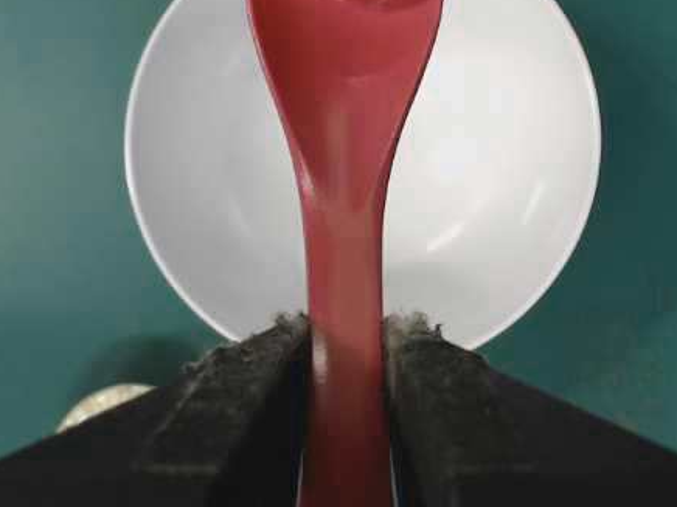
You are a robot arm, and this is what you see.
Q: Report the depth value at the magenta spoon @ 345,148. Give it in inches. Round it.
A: ~7 in
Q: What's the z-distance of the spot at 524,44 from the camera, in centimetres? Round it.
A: ~34 cm
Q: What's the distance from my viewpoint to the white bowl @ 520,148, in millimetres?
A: ~360 mm
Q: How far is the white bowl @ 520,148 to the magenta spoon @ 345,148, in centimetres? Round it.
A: ~20 cm
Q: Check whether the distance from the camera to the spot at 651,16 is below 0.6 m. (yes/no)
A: yes
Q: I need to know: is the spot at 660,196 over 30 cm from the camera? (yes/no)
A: yes
